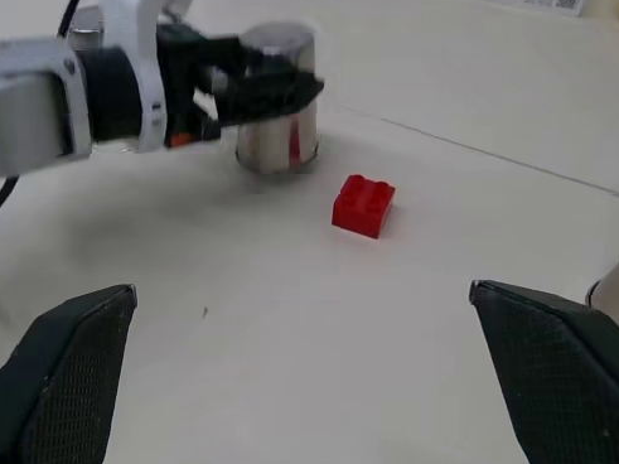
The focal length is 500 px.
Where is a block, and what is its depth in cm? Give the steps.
Pixel: (363, 203)
Endpoints: (353, 232), (370, 179)
Size in the image = √((370 − 353)² + (232 − 179)²) = 56 px
True size ≈ 3.6 cm
Distance = focal length × true size ÷ size in the image = 500 × 3.6 ÷ 56 = 32.1 cm
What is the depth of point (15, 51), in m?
0.22
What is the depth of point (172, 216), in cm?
32.1
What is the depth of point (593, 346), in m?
0.07
